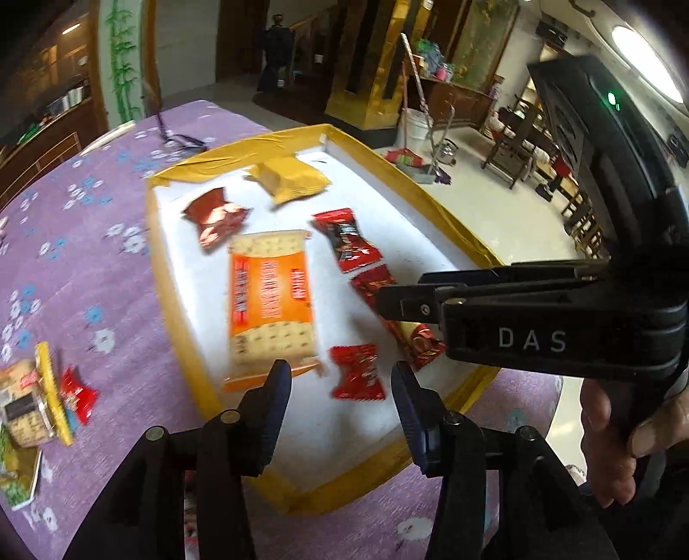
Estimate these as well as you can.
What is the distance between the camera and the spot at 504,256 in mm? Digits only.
1533
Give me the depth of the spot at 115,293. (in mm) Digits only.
173
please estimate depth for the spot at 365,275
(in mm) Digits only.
204
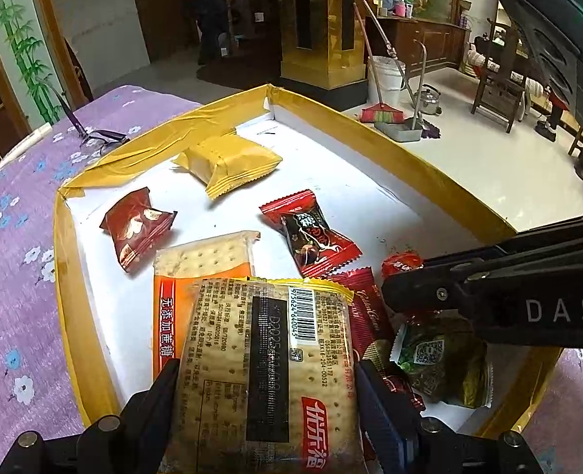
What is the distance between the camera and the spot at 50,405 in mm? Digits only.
121
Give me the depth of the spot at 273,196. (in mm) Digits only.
224
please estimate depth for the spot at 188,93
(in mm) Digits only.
2480
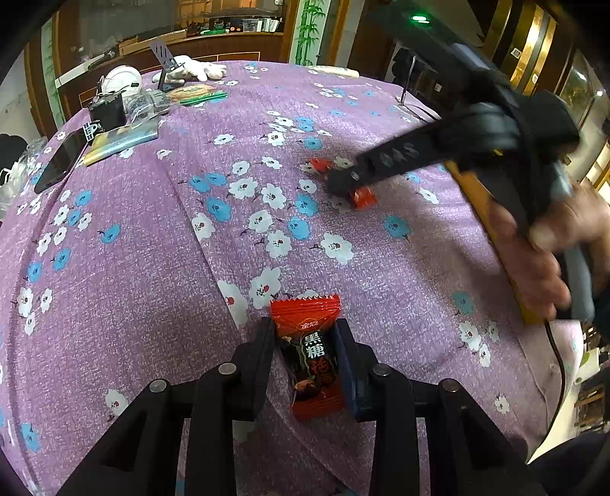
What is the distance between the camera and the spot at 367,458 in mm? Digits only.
90
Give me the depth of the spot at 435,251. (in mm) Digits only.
180
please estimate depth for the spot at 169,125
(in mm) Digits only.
225
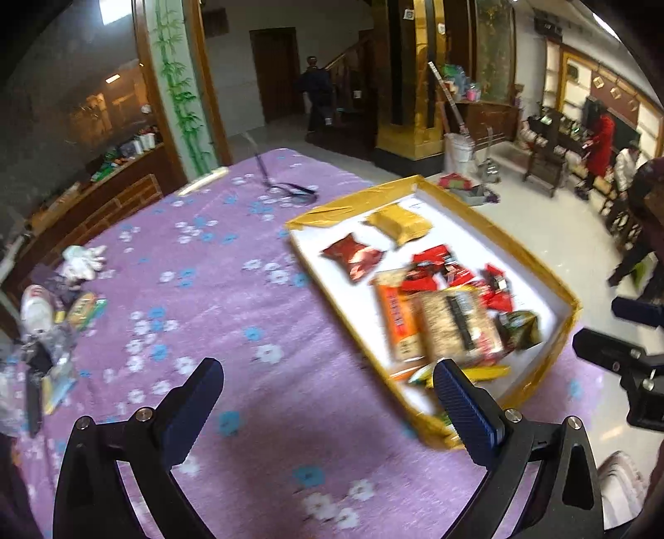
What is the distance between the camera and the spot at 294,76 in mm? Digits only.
3548
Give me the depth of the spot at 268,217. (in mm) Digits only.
410
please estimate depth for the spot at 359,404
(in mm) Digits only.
204
